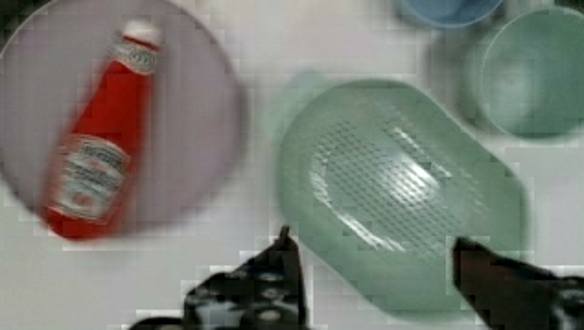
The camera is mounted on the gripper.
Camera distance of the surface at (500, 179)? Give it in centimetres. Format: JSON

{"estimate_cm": 56}

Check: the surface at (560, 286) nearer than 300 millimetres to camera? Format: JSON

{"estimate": true}

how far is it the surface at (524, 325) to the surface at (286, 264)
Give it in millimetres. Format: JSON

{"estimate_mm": 59}

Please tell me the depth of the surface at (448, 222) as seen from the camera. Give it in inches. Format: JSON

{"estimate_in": 23}

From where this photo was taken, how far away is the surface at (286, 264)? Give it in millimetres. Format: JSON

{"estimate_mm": 138}

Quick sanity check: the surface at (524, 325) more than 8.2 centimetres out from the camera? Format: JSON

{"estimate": true}

